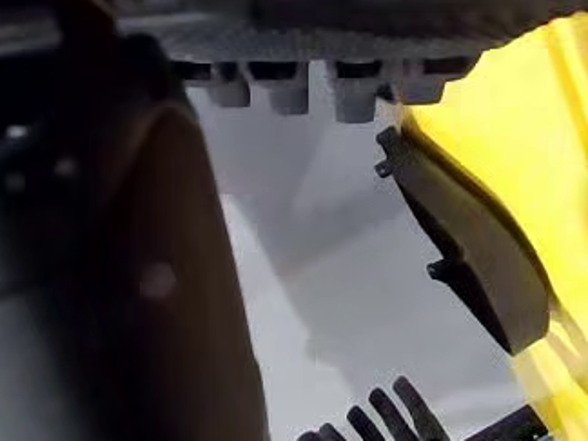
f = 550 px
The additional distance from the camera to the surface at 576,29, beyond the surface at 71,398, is eleven centimetres.
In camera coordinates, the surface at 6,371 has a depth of five centimetres.
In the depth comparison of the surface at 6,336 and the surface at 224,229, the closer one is the surface at 6,336.
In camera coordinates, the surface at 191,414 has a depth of six centimetres.
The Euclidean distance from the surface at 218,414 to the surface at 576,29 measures sixteen centimetres.
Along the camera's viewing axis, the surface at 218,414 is seven centimetres out.
